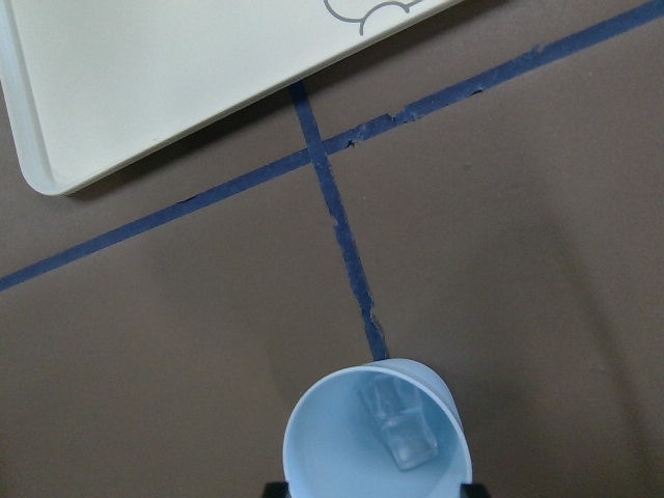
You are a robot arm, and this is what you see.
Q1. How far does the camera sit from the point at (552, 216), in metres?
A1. 0.252

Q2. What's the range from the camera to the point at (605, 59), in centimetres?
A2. 24.8

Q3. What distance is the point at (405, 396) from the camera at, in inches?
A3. 10.3

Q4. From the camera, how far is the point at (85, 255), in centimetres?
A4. 34.4

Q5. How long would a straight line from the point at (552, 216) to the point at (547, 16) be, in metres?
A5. 0.108

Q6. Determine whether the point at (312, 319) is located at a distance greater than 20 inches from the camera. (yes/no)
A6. No

